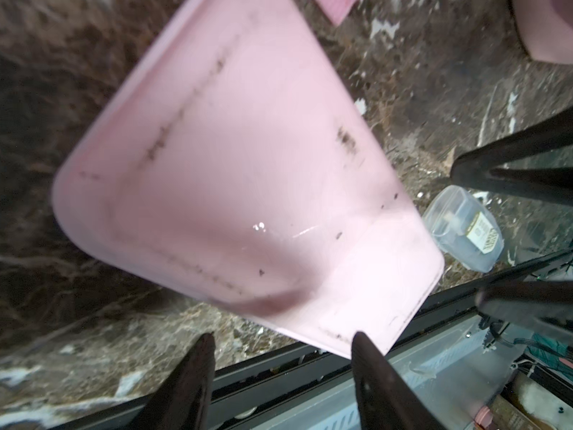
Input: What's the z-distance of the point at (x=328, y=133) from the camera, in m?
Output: The camera is 0.087 metres from the point at (x=328, y=133).
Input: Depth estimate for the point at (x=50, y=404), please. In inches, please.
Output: It's about 4.0 inches away.
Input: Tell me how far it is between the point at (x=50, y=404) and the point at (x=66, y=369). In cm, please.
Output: Around 1.7 centimetres.
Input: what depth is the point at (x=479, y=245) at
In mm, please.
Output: About 219 millimetres.
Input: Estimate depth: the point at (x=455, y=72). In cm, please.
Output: It's 15.6 centimetres away.
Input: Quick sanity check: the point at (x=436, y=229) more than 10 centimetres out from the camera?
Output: yes
